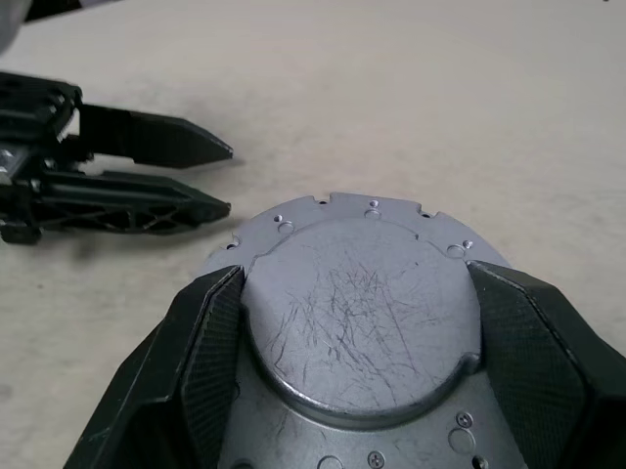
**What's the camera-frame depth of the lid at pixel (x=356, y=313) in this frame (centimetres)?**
9.2

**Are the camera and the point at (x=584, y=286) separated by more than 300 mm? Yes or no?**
no

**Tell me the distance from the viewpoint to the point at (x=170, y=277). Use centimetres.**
16.0

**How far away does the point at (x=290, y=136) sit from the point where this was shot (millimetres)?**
229

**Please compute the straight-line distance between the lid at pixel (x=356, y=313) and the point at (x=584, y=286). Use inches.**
3.8

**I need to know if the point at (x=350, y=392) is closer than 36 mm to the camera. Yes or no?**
no

